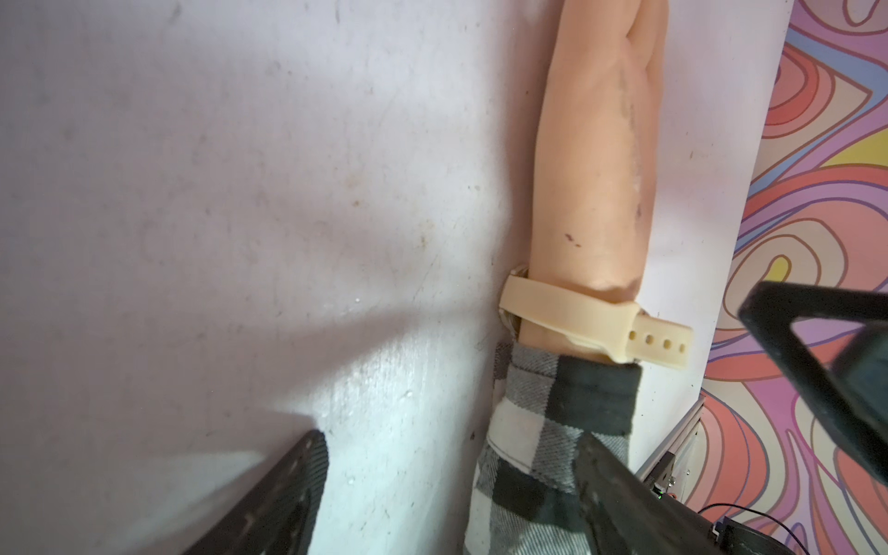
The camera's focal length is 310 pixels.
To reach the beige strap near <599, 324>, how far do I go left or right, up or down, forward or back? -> Right by 5.7 centimetres, up by 2.1 centimetres, forward by 3.1 centimetres
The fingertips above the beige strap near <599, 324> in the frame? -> No
